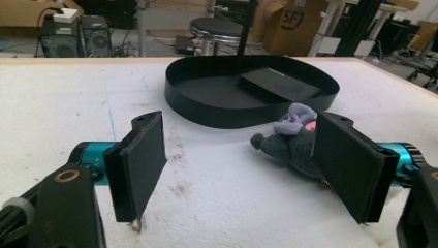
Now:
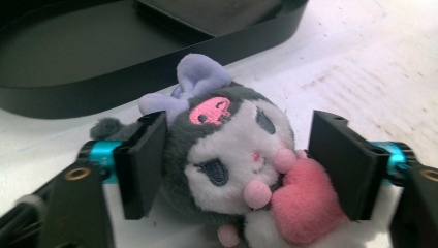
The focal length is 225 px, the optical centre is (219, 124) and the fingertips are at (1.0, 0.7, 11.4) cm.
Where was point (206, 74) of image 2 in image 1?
[304, 112]
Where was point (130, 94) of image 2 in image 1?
[251, 122]
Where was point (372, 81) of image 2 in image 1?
[380, 137]
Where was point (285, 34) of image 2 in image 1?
[326, 106]
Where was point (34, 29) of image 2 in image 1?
[185, 83]
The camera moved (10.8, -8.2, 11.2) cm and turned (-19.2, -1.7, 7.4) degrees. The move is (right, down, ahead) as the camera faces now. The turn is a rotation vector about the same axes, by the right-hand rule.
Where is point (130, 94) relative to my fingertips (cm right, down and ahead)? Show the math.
In image 1: (251, 122)
Lens distortion: small
Corrected for the turn = (251, 122) rotated by (19.2, 1.7, -7.4) degrees = (255, 38)
Disparity in x = 255 − 130 = 125 px
Pixels from centre = 255 − 219 = 36 px
Depth = (focal length × move right − pixels from centre × move ahead) ÷ disparity = (225 × 10.8 − 36 × 11.2) ÷ 125 = (2430 − 403.2) ÷ 125 = 2026.8 ÷ 125 = 16.2 cm
Right of the camera = (x − centre x) × depth ÷ focal length = (130 − 219) × 16.2 ÷ 225 = -6.4 cm
Down from the camera = (y − centre y) × depth ÷ focal length = (94 − 124) × 16.2 ÷ 225 = -2.2 cm
Offset = (right, down, depth) − fingertips = (-6.4, -2.2, 16.2) − (1.0, 0.7, 11.4) = (-7.4, -2.9, 4.8) cm
Between the fingers? no
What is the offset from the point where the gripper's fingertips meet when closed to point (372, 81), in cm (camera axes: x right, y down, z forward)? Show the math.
In image 1: (380, 137)
Lens distortion: small
Corrected for the turn = (380, 137) rotated by (19.2, 1.7, -7.4) degrees = (395, 36)
Disparity in y = 36 − 81 = -45 px
Pixels from centre = 36 − 124 = -88 px
Depth = (focal length × move down − pixels from centre × move ahead) ÷ disparity = (225 × (-8.2) − (-88) × 11.2) ÷ (-45) = (-1845 − (-985.6)) ÷ (-45) = -859.4 ÷ (-45) = 19.1 cm
Right of the camera ≈ 13.2 cm
Down from the camera ≈ -3.7 cm
Offset = (right, down, depth) − fingertips = (13.2, -3.7, 19.1) − (1.0, 0.7, 11.4) = (12.2, -4.4, 7.7) cm
Between the fingers? no
